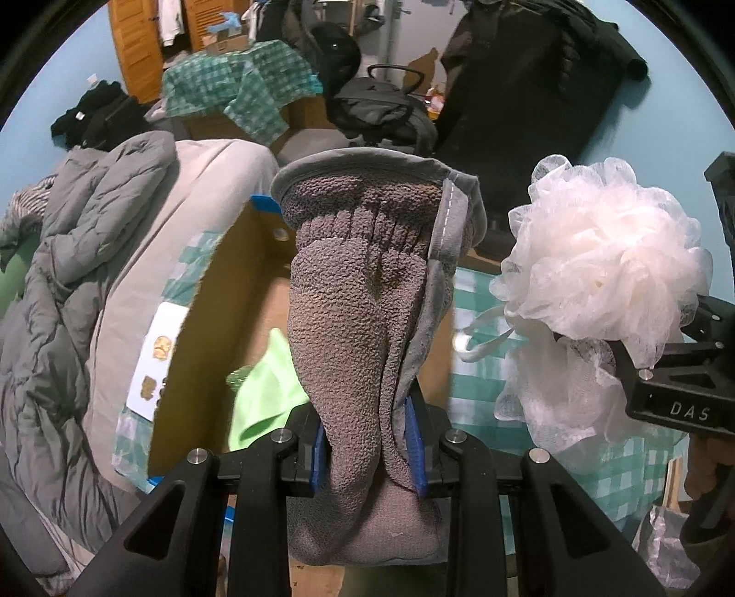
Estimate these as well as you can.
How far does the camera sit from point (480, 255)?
Approx. 119 cm
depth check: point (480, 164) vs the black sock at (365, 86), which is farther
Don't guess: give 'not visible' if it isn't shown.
not visible
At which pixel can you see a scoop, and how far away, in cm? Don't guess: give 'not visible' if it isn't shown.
not visible
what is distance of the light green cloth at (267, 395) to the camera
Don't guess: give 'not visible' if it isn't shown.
Approx. 25 cm
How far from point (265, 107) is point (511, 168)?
Approx. 119 cm
